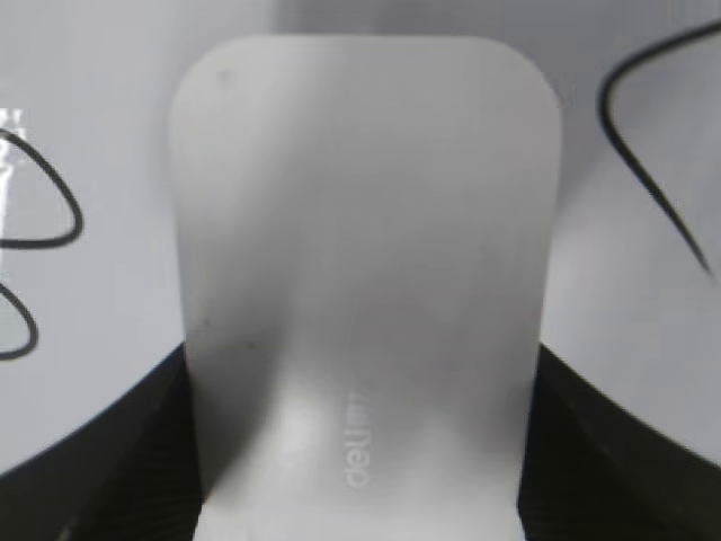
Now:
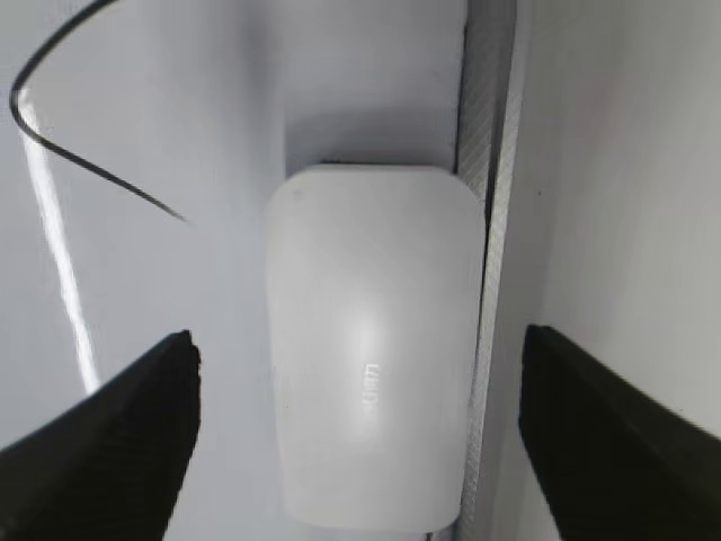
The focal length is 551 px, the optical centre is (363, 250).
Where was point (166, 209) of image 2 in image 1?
[701, 271]
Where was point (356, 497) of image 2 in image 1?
out of view
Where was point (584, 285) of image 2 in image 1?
out of view
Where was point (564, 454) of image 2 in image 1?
on the gripper
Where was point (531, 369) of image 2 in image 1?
on the gripper
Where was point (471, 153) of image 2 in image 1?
out of view
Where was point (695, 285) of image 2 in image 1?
out of view
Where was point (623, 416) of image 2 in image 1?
on the gripper
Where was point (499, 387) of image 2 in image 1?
out of view
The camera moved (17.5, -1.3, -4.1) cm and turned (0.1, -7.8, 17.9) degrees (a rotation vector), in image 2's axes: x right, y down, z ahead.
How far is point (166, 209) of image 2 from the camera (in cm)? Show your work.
In image 1: (701, 271)
Lens distortion: small
Corrected for the turn = (701, 271) rotated by (-0.1, 7.8, -17.9) degrees = (802, 146)
Parallax in x = 802 − 166 = 636 px
Pixels from centre = 802 − 363 = 439 px
Depth = (focal length × move right − pixels from centre × move ahead) / parallax = (551 × 17.5 − 439 × (-4.1)) / 636 = (9642.5 − (-1799.9)) / 636 = 11442.4 / 636 = 18.0 cm
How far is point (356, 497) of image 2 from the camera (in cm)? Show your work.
In image 1: out of view, so can't triangulate
Estimated depth ≈ 19.3 cm
